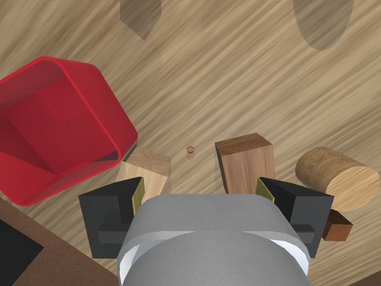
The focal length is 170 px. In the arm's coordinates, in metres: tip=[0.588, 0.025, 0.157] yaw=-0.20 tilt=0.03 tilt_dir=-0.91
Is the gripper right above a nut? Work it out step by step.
Nut: pixel (189, 152)
Where the gripper would land: (195, 148)
Offset right in the image ≈ -0.006 m
Offset up in the image ≈ -0.005 m
Image right, in the arm's axes = (cos(yaw), sin(yaw)) = (cos(-0.20), sin(-0.20)) = (0.980, -0.199)
Image up, in the arm's axes = (-sin(yaw), cos(yaw)) = (0.199, 0.980)
Move = offset right · image right + offset up · image up = -0.006 · (0.980, -0.199) + (-0.005) · (0.199, 0.980) = (-0.007, -0.004) m
Goal = tip + move = (0.588, 0.025) + (-0.007, -0.004) = (0.581, 0.021) m
Length of the move = √((-0.007)² + (-0.004)²) = 0.008 m
Lined up (within 0.02 m)? 0.008 < 0.02, so yes
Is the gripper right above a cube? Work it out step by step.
Cube: pixel (146, 168)
Where the gripper would land: (195, 148)
Offset right in the image ≈ -0.052 m
Offset up in the image ≈ -0.004 m
Image right, in the arm's axes = (cos(yaw), sin(yaw)) = (cos(-0.20), sin(-0.20)) = (0.980, -0.199)
Image up, in the arm's axes = (-sin(yaw), cos(yaw)) = (0.199, 0.980)
Move = offset right · image right + offset up · image up = -0.052 · (0.980, -0.199) + (-0.004) · (0.199, 0.980) = (-0.052, 0.006) m
Goal = tip + move = (0.588, 0.025) + (-0.052, 0.006) = (0.536, 0.031) m
Length of the move = √((-0.052)² + 0.006²) = 0.052 m
Lined up (within 0.02 m)? 0.052 ≥ 0.02, so no
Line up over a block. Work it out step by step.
Block: pixel (245, 163)
Where the gripper would land: (195, 148)
Offset right in the image ≈ 0.052 m
Offset up in the image ≈ 0.000 m
Image right, in the arm's axes = (cos(yaw), sin(yaw)) = (cos(-0.20), sin(-0.20)) = (0.980, -0.199)
Image up, in the arm's axes = (-sin(yaw), cos(yaw)) = (0.199, 0.980)
Move = offset right · image right + offset up · image up = 0.052 · (0.980, -0.199) + 0.000 · (0.199, 0.980) = (0.051, -0.010) m
Goal = tip + move = (0.588, 0.025) + (0.051, -0.010) = (0.639, 0.015) m
Length of the move = √(0.051² + (-0.010)²) = 0.052 m
Lined up already (within 0.02 m)? 0.052 ≥ 0.02, so no
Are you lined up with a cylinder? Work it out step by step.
Cylinder: pixel (338, 178)
Where the gripper would land: (195, 148)
Offset right in the image ≈ 0.149 m
Offset up in the image ≈ -0.012 m
Image right, in the arm's axes = (cos(yaw), sin(yaw)) = (cos(-0.20), sin(-0.20)) = (0.980, -0.199)
Image up, in the arm's axes = (-sin(yaw), cos(yaw)) = (0.199, 0.980)
Move = offset right · image right + offset up · image up = 0.149 · (0.980, -0.199) + (-0.012) · (0.199, 0.980) = (0.144, -0.041) m
Goal = tip + move = (0.588, 0.025) + (0.144, -0.041) = (0.732, -0.016) m
Length of the move = √(0.144² + (-0.041)²) = 0.150 m
Lined up (within 0.02 m)? 0.150 ≥ 0.02, so no
